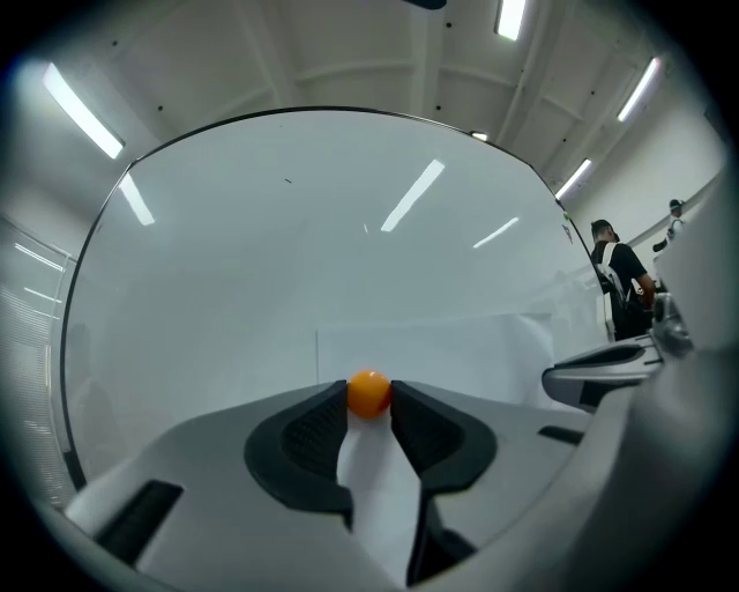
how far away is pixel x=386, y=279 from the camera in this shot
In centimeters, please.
approximately 13.8 cm
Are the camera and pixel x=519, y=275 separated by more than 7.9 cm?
yes
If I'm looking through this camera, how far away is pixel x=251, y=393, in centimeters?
approximately 9.7 cm
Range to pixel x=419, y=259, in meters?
approximately 0.150 m
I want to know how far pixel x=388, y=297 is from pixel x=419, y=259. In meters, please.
approximately 0.049 m
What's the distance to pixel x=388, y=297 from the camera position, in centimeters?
approximately 13.3 cm
